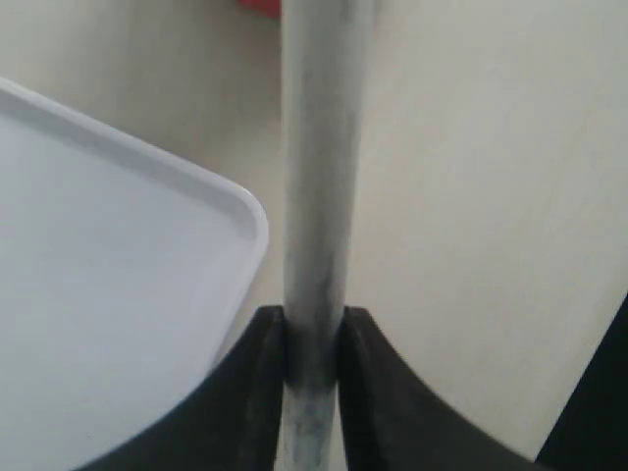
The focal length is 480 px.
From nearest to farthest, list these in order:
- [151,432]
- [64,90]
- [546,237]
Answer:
[151,432] < [64,90] < [546,237]

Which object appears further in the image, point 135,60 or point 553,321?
point 553,321

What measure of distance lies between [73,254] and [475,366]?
238 millimetres

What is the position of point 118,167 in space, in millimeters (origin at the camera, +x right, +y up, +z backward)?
(-106, 26, -267)

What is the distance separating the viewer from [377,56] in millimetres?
275

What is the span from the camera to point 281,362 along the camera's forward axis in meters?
0.099

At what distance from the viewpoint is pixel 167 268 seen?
27.1 cm

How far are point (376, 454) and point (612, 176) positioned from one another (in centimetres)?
28.1

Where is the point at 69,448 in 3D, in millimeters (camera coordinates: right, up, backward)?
(-135, -131, -272)

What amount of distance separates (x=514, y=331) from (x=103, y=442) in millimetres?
244

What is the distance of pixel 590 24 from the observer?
28.1cm

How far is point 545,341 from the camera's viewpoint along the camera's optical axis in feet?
0.949

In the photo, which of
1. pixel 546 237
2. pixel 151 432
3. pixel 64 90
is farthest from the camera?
pixel 546 237

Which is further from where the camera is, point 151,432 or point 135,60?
point 135,60

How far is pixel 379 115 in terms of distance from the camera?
276mm

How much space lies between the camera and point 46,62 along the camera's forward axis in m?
0.263

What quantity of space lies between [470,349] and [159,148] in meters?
0.213

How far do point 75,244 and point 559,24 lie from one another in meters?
0.300

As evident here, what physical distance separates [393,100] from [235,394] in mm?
228

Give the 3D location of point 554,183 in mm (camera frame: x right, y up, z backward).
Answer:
(142, 17, -284)

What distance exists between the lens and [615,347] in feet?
0.955

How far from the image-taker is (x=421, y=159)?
0.279m
